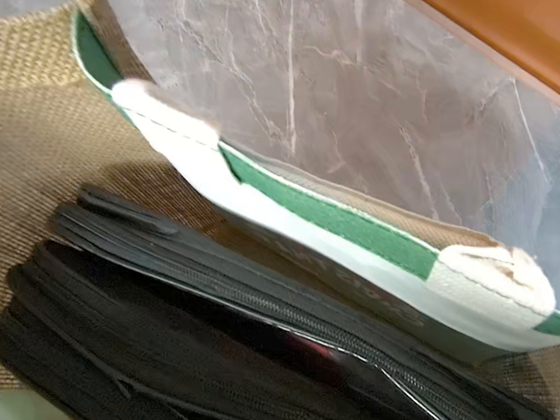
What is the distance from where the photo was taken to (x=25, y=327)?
23.8 centimetres

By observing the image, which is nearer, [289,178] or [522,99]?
[289,178]

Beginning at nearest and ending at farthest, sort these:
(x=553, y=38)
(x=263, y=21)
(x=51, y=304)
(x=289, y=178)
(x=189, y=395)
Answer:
1. (x=289, y=178)
2. (x=189, y=395)
3. (x=51, y=304)
4. (x=553, y=38)
5. (x=263, y=21)

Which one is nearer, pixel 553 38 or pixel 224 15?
pixel 553 38

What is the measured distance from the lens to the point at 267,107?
452 mm

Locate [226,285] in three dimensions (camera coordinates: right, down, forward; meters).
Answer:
(-0.024, 0.035, 0.229)

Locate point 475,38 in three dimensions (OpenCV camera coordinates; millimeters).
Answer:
(213, -176, 451)

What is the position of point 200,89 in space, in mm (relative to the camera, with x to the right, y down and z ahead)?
(-71, -110, 470)

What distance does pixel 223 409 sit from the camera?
207 millimetres

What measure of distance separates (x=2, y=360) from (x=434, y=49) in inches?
16.75

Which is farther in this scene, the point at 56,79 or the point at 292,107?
the point at 292,107

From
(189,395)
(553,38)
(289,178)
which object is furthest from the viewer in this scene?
(553,38)

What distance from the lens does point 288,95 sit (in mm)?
455

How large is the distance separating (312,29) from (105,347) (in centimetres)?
36.8

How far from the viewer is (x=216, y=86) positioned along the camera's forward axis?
0.47 m

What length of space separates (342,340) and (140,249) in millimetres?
109

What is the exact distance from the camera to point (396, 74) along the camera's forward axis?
447mm

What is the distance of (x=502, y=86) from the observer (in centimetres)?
42.4

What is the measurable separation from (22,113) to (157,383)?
12.5 cm

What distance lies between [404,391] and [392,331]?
0.090ft

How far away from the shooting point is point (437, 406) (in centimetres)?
19.2

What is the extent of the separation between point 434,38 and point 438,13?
34 millimetres

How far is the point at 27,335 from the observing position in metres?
0.24
